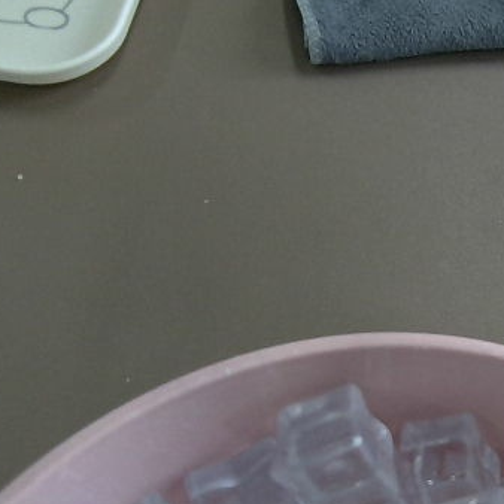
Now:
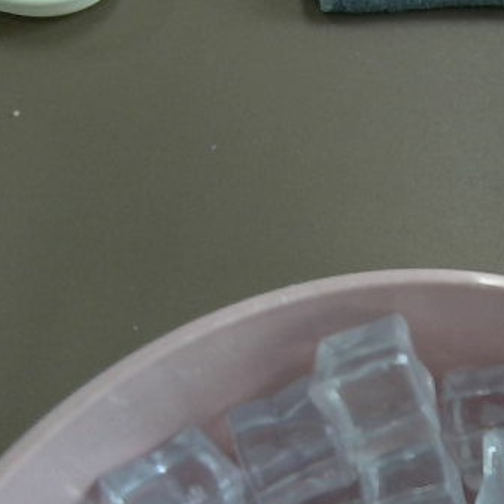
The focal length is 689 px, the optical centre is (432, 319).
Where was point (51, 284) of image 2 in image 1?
[48, 341]
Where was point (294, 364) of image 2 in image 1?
[254, 427]
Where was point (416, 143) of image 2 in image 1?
[403, 189]
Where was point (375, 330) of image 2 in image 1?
[329, 399]
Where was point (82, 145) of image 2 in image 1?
[80, 205]
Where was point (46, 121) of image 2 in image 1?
[46, 183]
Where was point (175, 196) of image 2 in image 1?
[167, 250]
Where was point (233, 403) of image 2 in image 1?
[196, 466]
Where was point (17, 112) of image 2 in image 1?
[20, 176]
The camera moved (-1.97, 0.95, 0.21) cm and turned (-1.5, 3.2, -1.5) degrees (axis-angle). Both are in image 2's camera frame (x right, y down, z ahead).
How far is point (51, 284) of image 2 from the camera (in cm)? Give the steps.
Match in image 1: (48, 341)
Lens distortion: small
Without the rotation = (48, 341) rotated by (1.5, -3.2, 1.5) degrees = (-4, 312)
Disparity in x = -4 − 51 = -55 px
Pixels from centre = -4 − 432 = -436 px
Depth = (focal length × move right − pixels from centre × move ahead) / disparity = (689 × (-1.97) − (-436) × 0.21) / (-55) = (-1357.33 − (-91.56)) / (-55) = -1265.77 / (-55) = 23.0 cm
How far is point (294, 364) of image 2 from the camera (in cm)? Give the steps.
Match in image 1: (254, 427)
Lens distortion: small
Without the rotation = (254, 427) rotated by (1.5, -3.2, 1.5) degrees = (210, 405)
Disparity in x = 210 − 294 = -84 px
Pixels from centre = 210 − 432 = -222 px
Depth = (focal length × move right − pixels from centre × move ahead) / disparity = (689 × (-1.97) − (-222) × 0.21) / (-84) = (-1357.33 − (-46.62)) / (-84) = -1310.71 / (-84) = 15.6 cm
